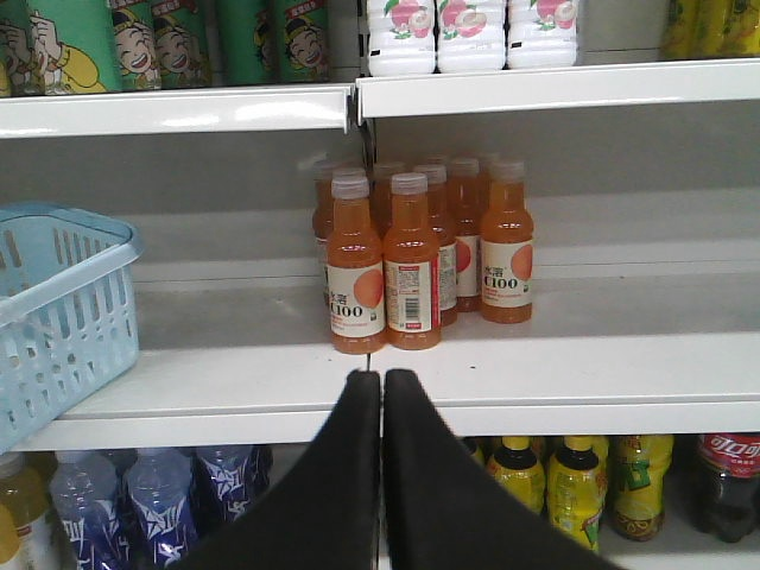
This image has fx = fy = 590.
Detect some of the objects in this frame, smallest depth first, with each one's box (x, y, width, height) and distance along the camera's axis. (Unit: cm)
1. green canister: [26, 0, 95, 95]; 49.3 cm
2. light blue plastic basket: [0, 203, 142, 249]; 55.3 cm
3. green canister: [109, 0, 51, 91]; 56.2 cm
4. orange juice bottle: [328, 176, 58, 178]; 63.3 cm
5. orange juice bottle: [384, 172, 57, 178]; 63.3 cm
6. yellow bottle: [546, 436, 61, 116]; 65.3 cm
7. yellow bottle: [487, 436, 59, 78]; 66.2 cm
8. green canister: [151, 0, 60, 89]; 66.8 cm
9. blue bottle: [50, 451, 79, 119]; 67.5 cm
10. blue bottle: [127, 448, 71, 121]; 67.6 cm
11. orange juice bottle: [370, 162, 35, 77]; 67.9 cm
12. orange juice bottle: [413, 164, 44, 163]; 68.9 cm
13. orange juice bottle: [481, 162, 52, 161]; 69.2 cm
14. yellow bottle: [0, 452, 61, 118]; 69.5 cm
15. green canister: [273, 0, 56, 82]; 70.0 cm
16. green canister: [216, 0, 58, 86]; 72.6 cm
17. yellow bottle: [613, 435, 60, 107]; 72.9 cm
18. dark cola bottle: [690, 433, 70, 110]; 73.0 cm
19. orange juice bottle: [448, 158, 33, 154]; 74.3 cm

